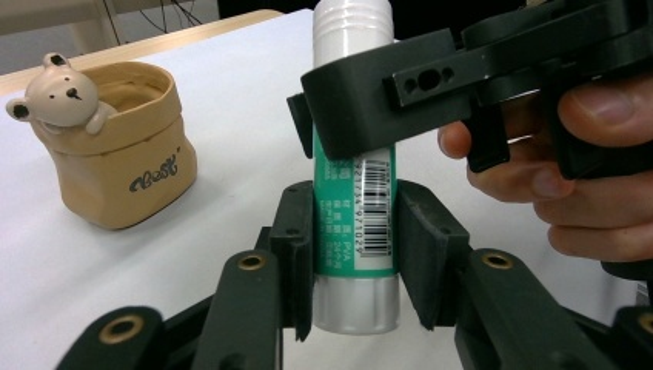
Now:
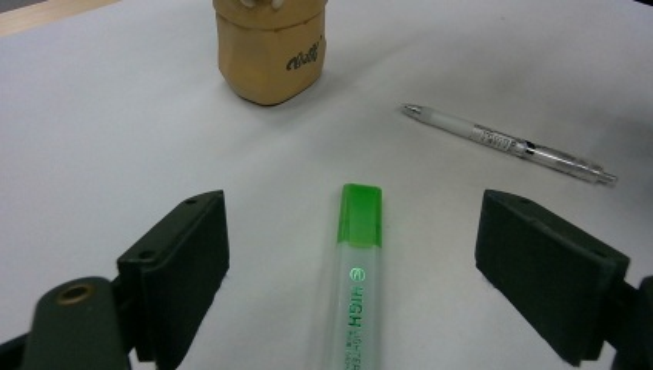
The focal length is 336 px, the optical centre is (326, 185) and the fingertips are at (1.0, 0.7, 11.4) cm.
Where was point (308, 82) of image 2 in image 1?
[171, 197]
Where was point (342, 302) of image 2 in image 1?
out of view
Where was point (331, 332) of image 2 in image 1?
out of view
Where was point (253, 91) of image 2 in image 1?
[93, 217]
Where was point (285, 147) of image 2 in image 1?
[126, 285]
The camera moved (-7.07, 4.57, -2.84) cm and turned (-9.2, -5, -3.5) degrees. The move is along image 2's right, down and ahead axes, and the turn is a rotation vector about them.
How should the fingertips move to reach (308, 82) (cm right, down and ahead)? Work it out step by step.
Same point in image 1: (171, 197)
Lens distortion: small
With the camera's turn undone = (171, 197) rotated by (9.2, 5, 3.5) degrees = (205, 135)
Parallax in x = 205 − 308 = -103 px
Pixels from centre = 205 − 326 = -121 px
Depth = (focal length × move right − pixels from centre × move ahead) ÷ parallax = (336 × (-7.07) − (-121) × (-2.84)) ÷ (-103) = (-2375.52 − 343.64) ÷ (-103) = -2719.16 ÷ (-103) = 26.4 cm
Right of the camera = (x − centre x) × depth ÷ focal length = (308 − 326) × 26.4 ÷ 336 = -1.4 cm
Down from the camera = (y − centre y) × depth ÷ focal length = (82 − 185) × 26.4 ÷ 336 = -8.1 cm
From the fingertips = (right, down, depth) − fingertips = (-1.4, -8.1, 26.4) − (1.0, 0.7, 11.4) = (-2.4, -8.8, 15.0) cm
Is that point where the fingertips would close? no
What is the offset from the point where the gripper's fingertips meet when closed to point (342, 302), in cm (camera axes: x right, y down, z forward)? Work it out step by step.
Same point in image 1: out of view, so can't triangulate
Depth ≈ 15.9 cm
Right of the camera = (x − centre x) × depth ÷ focal length = (342 − 326) × 15.9 ÷ 336 = 0.8 cm
Down from the camera = (y − centre y) × depth ÷ focal length = (302 − 185) × 15.9 ÷ 336 = 5.5 cm
From the fingertips = (right, down, depth) − fingertips = (0.8, 5.5, 15.9) − (1.0, 0.7, 11.4) = (-0.2, 4.8, 4.5) cm
Is that point where the fingertips would close? no
